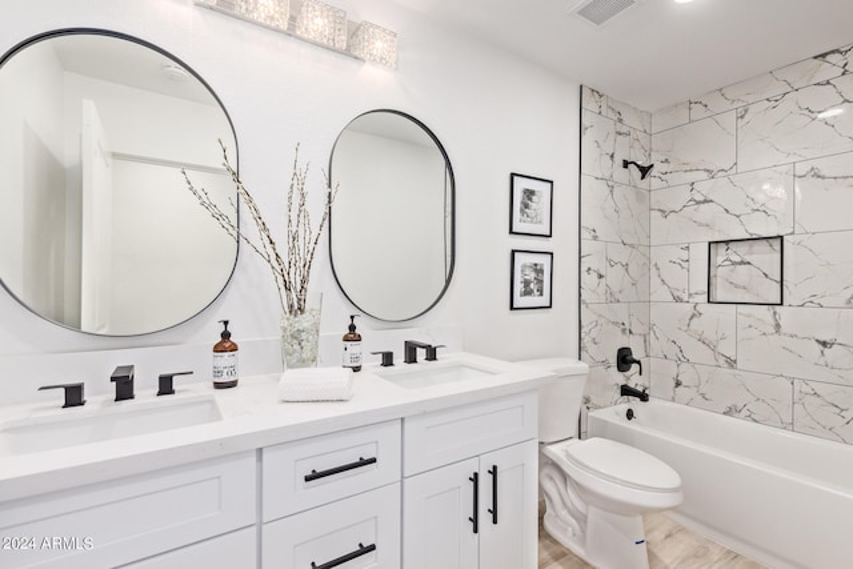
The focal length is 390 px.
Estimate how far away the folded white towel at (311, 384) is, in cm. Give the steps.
Endpoints: (278, 384), (352, 384)
Actual size: about 20.8 cm
Size in the image = 352 - 278 = 74 px
Distance from the camera = focal length * actual size / size in the image = 390 * 20.8 / 74 = 109.6 cm
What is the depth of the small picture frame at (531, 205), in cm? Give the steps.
Endpoints: (531, 175), (531, 236)
Actual size: about 34.5 cm
Size in the image = 236 - 175 = 61 px
Distance from the camera = focal length * actual size / size in the image = 390 * 34.5 / 61 = 220.6 cm
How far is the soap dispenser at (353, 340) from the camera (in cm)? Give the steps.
Endpoints: (352, 314), (353, 372)
Actual size: about 22.0 cm
Size in the image = sqrt((353 - 352)^2 + (372 - 314)^2) = 58 px
Distance from the camera = focal length * actual size / size in the image = 390 * 22.0 / 58 = 147.9 cm
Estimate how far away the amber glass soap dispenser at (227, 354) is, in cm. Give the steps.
Endpoints: (225, 320), (225, 388)
Actual size: about 21.8 cm
Size in the image = 388 - 320 = 68 px
Distance from the camera = focal length * actual size / size in the image = 390 * 21.8 / 68 = 125.0 cm
